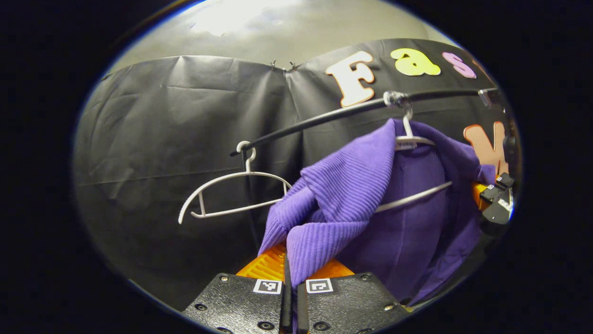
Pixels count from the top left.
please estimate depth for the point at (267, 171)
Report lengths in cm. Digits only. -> 53.9
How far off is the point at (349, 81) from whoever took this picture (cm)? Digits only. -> 55.1
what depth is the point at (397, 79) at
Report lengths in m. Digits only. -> 0.400
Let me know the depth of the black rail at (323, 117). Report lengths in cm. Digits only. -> 24.1
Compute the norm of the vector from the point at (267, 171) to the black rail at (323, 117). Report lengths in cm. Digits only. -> 35.3
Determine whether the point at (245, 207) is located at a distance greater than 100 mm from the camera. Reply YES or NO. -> YES
